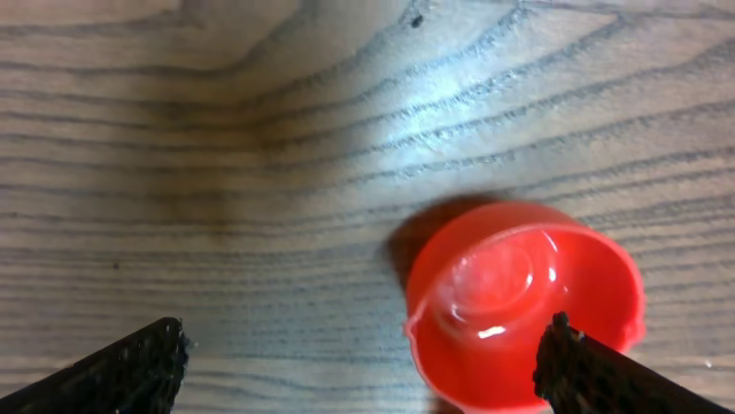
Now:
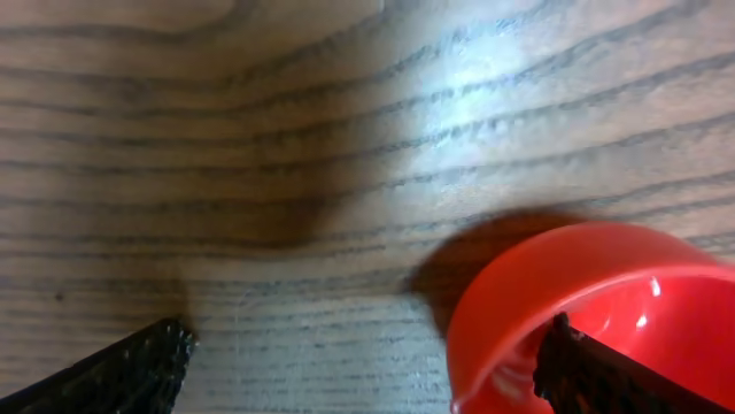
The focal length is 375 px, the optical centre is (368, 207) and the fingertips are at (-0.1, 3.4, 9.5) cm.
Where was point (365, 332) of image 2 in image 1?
[347, 293]
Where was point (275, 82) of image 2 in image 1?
[278, 104]
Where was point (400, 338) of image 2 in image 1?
[374, 297]
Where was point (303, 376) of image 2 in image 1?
[300, 328]
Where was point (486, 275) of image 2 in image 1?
[431, 241]
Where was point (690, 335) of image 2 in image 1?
[582, 285]
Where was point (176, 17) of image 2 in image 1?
[208, 60]
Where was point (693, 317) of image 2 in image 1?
[583, 272]
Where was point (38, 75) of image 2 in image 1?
[110, 101]
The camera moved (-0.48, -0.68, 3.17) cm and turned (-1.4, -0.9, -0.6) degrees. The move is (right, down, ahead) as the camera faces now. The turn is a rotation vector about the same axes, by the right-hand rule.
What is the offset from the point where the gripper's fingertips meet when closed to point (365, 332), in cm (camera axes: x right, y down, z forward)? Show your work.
Same point in image 1: (347, 293)
Lens distortion: small
With the camera's turn undone = (347, 293) rotated by (1.4, 0.9, 0.6) degrees = (352, 283)
Shift in y = 283 − 332 = -49 px
Pixels from centre = 283 − 207 = 76 px
Depth = (focal length × move down − pixels from centre × move ahead) / shift = (375 × (-0.68) − 76 × 3.17) / (-49) = (-255 − 240.92) / (-49) = -495.92 / (-49) = 10.1 cm
Right of the camera = (x − centre x) × depth / focal length = (365 − 368) × 10.1 / 375 = -0.1 cm
Down from the camera = (y − centre y) × depth / focal length = (332 − 207) × 10.1 / 375 = 3.4 cm
From the fingertips = (right, down, depth) − fingertips = (-0.1, 3.4, 10.1) − (-0.1, 3.4, 9.5) = (0.0, 0.0, 0.6) cm
Between the fingers? maybe
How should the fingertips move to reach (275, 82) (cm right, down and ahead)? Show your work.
Same point in image 1: (278, 104)
Lens distortion: small
With the camera's turn undone = (278, 104) rotated by (1.4, 0.9, 0.6) degrees = (285, 94)
Shift in y = 94 − 82 = 12 px
Pixels from centre = 94 − 207 = -113 px
Depth = (focal length × move down − pixels from centre × move ahead) / shift = (375 × (-0.68) − (-113) × 3.17) / 12 = (-255 − (-358.21)) / 12 = 103.21 / 12 = 8.6 cm
Right of the camera = (x − centre x) × depth / focal length = (275 − 368) × 8.6 / 375 = -2.1 cm
Down from the camera = (y − centre y) × depth / focal length = (82 − 207) × 8.6 / 375 = -2.9 cm
From the fingertips = (right, down, depth) − fingertips = (-2.1, -2.9, 8.6) − (-0.1, 3.4, 9.5) = (-2.0, -6.3, -0.9) cm
Between the fingers? no
